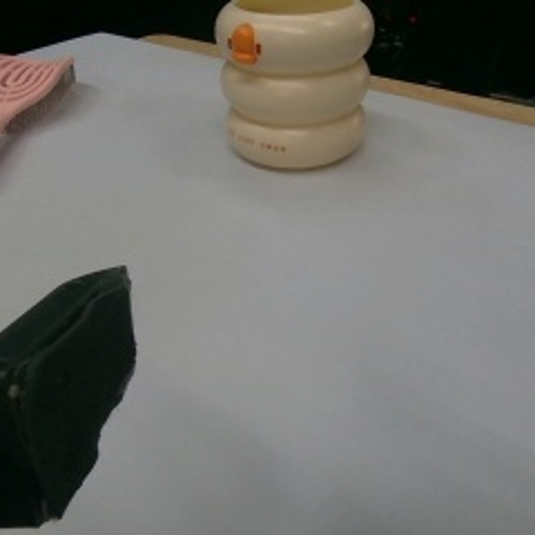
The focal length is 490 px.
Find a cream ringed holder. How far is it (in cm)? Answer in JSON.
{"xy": [297, 83], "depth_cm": 29.7}
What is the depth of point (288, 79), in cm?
29.6
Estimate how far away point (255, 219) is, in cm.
29.1
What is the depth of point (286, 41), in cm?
28.0
